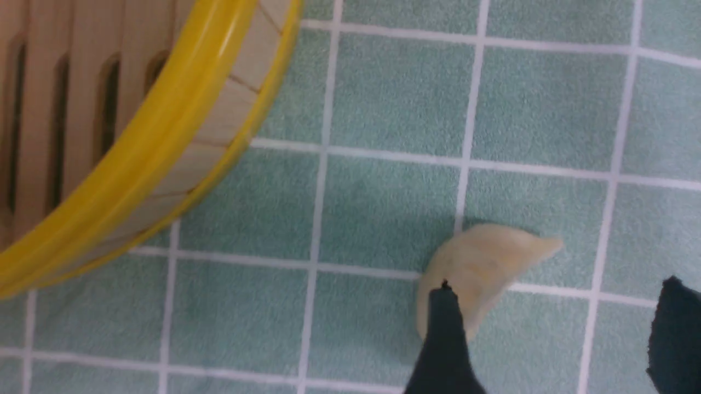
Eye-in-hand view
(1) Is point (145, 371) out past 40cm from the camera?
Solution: No.
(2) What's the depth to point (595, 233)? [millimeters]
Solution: 169mm.
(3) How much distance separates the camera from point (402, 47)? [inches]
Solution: 6.6in.
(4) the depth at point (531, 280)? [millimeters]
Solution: 171mm.
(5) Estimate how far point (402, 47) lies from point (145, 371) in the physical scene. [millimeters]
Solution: 144mm.
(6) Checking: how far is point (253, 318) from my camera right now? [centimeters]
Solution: 17.5cm.
